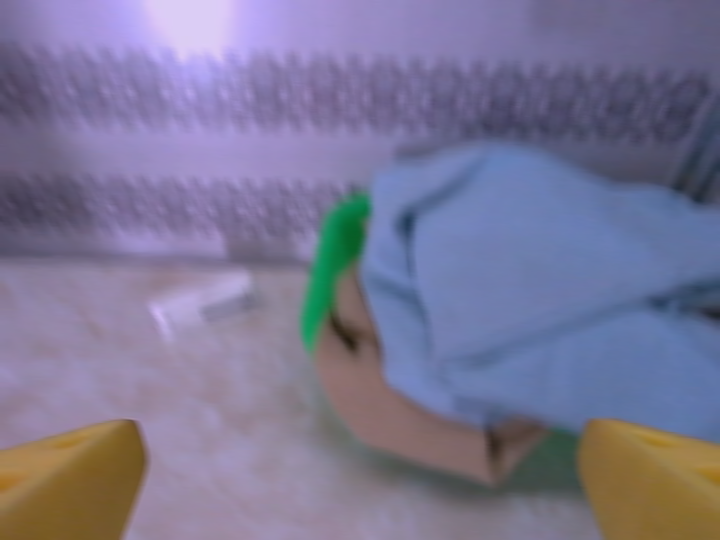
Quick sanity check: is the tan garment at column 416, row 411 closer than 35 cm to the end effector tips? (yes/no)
yes

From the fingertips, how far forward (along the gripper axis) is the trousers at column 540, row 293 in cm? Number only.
17.6

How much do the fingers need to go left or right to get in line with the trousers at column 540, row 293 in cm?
11.4 to the right

